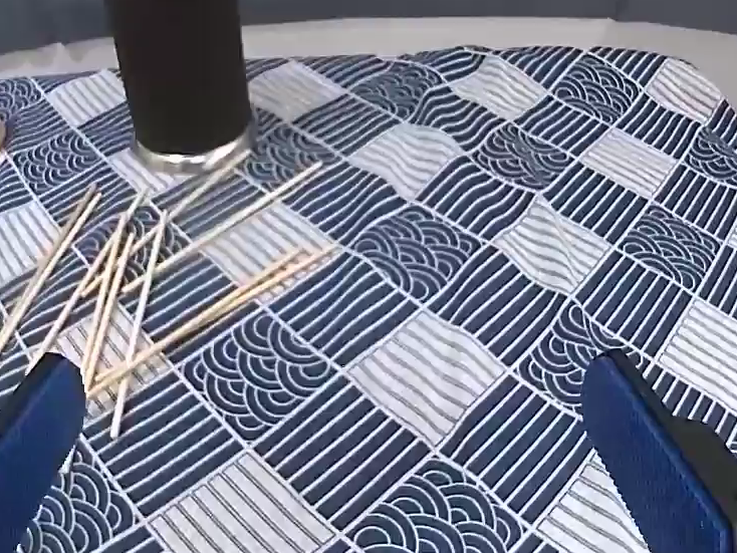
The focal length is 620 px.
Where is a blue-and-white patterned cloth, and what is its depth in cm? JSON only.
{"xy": [351, 516], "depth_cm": 29.7}
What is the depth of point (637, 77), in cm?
57.9
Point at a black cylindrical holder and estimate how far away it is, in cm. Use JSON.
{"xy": [173, 4], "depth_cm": 42.6}
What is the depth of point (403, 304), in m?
0.405
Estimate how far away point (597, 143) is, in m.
0.526
